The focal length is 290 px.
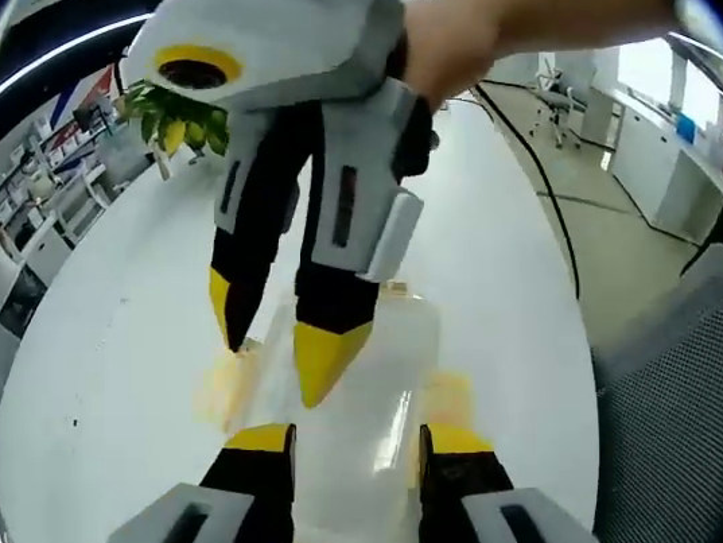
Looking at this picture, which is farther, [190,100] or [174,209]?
[174,209]

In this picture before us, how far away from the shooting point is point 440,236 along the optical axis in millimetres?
318

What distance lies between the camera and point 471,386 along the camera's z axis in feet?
0.661

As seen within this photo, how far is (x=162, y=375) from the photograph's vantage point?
239 mm

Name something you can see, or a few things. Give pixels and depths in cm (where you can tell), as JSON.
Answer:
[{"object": "white table", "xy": [111, 352]}, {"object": "grey mesh chair", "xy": [688, 404]}, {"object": "potted plant", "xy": [177, 116], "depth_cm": 37.1}, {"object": "clear plastic container", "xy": [368, 398]}]

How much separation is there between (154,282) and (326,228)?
391mm

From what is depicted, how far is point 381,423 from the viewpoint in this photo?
19.2 cm

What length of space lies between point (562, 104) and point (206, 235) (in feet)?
10.563

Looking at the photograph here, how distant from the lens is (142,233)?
0.460m

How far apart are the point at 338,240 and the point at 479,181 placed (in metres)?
0.373

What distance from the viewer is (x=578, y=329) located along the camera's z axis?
0.214 m

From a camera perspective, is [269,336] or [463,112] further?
[463,112]

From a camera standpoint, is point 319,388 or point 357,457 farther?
point 357,457

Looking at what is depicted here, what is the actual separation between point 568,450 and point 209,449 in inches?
11.85

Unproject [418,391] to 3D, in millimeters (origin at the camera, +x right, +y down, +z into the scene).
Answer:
(44, 93, 206)

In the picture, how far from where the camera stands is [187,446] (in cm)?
18.7

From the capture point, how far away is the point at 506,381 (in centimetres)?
19.8

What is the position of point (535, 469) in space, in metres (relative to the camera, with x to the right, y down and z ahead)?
(0.131, 0.145, 0.144)
